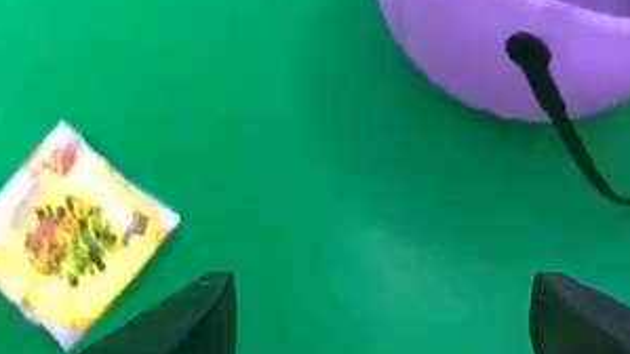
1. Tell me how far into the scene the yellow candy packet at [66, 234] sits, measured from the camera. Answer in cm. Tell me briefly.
The z-distance from the camera to the yellow candy packet at [66, 234] is 31.9 cm.
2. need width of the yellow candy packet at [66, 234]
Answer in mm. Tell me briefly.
The real width of the yellow candy packet at [66, 234] is roughly 75 mm.
